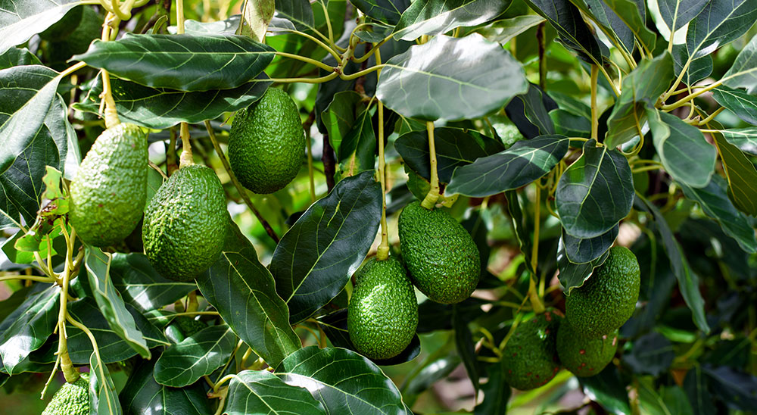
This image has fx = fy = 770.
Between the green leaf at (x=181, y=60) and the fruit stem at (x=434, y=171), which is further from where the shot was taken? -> The fruit stem
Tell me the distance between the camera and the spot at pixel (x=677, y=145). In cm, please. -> 58.2 centimetres
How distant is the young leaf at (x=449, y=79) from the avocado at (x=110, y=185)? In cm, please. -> 26.2 centimetres
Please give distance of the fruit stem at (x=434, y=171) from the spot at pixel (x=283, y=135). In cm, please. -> 15.0 centimetres
